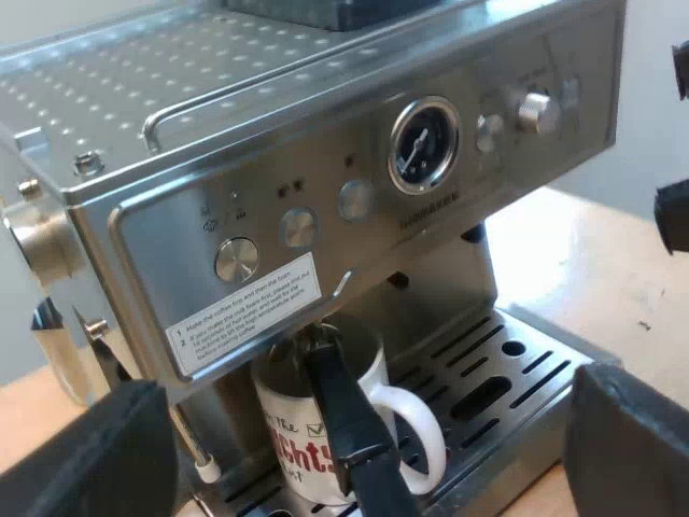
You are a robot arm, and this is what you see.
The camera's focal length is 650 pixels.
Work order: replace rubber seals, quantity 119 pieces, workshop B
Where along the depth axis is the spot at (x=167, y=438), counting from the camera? Roughly 11.5 cm
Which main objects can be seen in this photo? An espresso machine, a mug and black gripper parts
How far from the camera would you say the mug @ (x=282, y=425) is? Roughly 37.7 cm
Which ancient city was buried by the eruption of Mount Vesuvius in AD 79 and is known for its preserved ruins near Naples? Pompeii
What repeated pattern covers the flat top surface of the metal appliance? Dots
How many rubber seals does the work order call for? The work order calls for 119 pieces.
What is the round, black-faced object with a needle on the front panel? It is a gauge.
